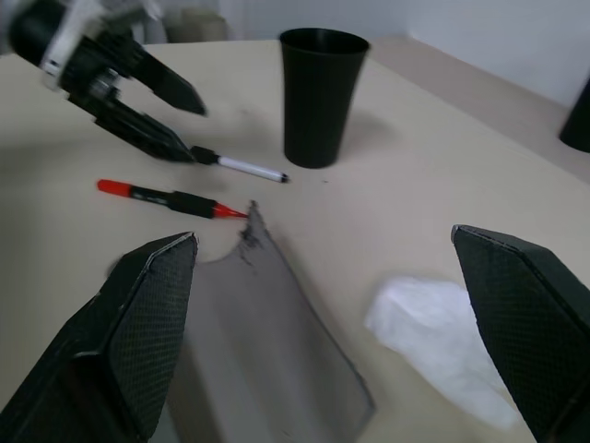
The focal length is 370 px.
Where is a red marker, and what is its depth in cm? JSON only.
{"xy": [181, 202], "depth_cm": 29.4}
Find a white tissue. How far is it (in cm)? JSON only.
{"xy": [422, 317], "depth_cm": 22.4}
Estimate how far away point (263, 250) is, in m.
0.27
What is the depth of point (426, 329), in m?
0.22
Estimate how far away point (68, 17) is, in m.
0.24
